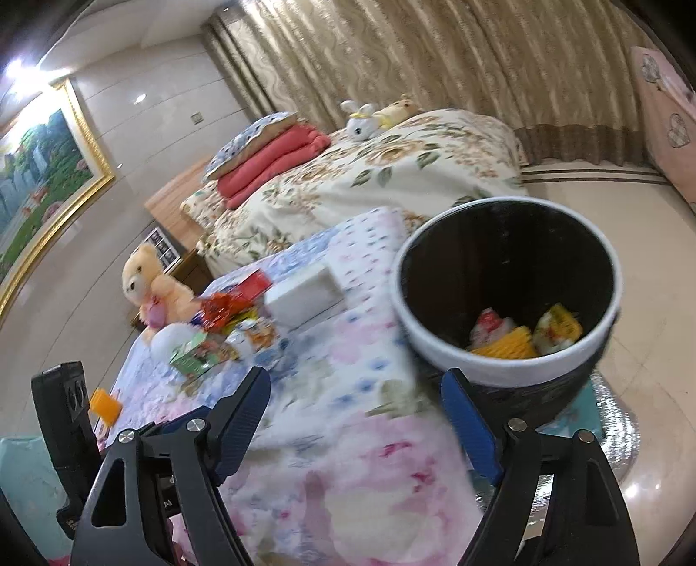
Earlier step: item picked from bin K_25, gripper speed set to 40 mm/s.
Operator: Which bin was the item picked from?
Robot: The item was picked from bin K_25.
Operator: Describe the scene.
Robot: A black gripper reaches over a table with a floral cloth in a bedroom. A dark bin with a pale rim holds a few colourful items, and more packages and a teddy bear sit on or near the table. Behind them are a bed with floral bedding, patterned curtains and a gold-framed picture.
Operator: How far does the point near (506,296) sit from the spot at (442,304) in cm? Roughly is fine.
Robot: 9 centimetres
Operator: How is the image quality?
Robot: The room is lit well enough to see clearly, but the image looks somewhat soft and smeared.
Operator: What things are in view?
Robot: Gripper, bin, packages, teddy bear, floral tablecloth, bed, pillow, plush toys, curtains, framed picture
